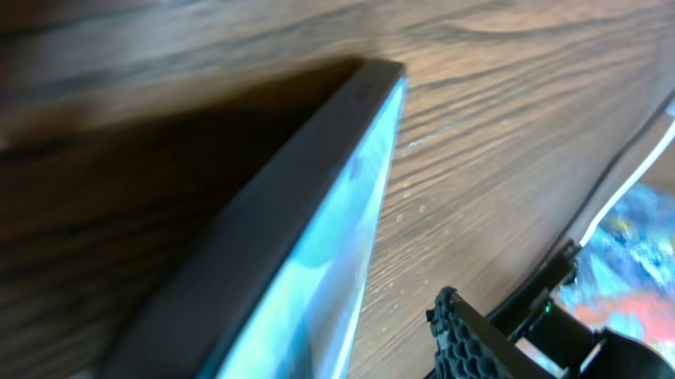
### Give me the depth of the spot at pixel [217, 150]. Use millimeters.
Approx. 63 millimeters.

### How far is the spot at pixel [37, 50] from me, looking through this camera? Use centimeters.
Approx. 4.1 centimeters.

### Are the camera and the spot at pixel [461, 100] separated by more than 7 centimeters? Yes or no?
Yes.

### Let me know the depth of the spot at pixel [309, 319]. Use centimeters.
Approx. 7.4 centimeters.

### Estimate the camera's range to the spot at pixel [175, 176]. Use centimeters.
Approx. 6.1 centimeters.

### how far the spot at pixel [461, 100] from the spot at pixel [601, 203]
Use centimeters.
Approx. 53.2 centimeters.

